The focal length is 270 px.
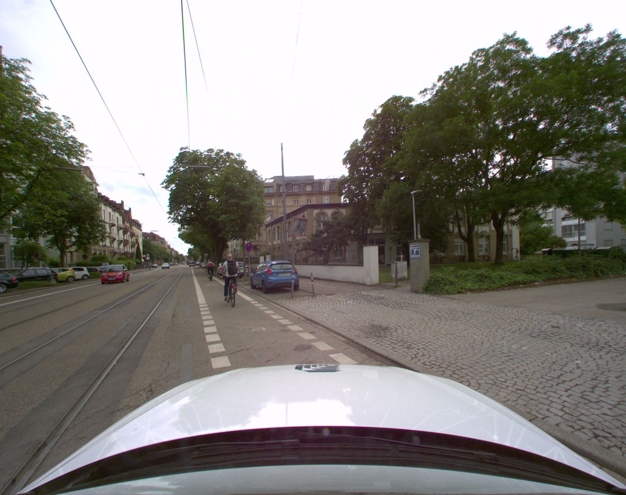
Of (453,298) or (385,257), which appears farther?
(385,257)

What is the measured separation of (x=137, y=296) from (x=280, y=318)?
8.69 metres

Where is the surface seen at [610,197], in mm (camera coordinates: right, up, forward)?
(15442, 2528, 14247)

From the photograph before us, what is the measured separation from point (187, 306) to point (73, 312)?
132 inches

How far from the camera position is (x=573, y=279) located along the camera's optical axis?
12.0 meters

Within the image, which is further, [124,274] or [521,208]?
[124,274]

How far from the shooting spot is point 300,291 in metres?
12.2

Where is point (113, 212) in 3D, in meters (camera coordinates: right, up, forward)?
(-53.11, 9.02, 73.30)

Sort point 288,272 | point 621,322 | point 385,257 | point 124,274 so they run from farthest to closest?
point 385,257, point 124,274, point 288,272, point 621,322

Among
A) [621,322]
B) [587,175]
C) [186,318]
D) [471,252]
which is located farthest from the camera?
[471,252]

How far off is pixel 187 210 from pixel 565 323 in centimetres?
3873

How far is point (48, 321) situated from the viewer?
718 cm

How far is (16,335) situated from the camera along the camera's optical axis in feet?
19.0

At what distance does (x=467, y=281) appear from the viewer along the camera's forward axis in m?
9.96

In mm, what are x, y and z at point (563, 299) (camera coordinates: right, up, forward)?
(7193, -1467, 7718)

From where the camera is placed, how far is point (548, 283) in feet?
36.2

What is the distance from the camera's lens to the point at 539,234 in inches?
1724

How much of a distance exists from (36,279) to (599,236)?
7394cm

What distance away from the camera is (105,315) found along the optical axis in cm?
791

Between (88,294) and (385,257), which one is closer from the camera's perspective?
(88,294)

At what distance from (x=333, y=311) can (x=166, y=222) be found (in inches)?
1540

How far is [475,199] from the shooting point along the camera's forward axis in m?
13.7

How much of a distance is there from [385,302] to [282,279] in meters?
5.16
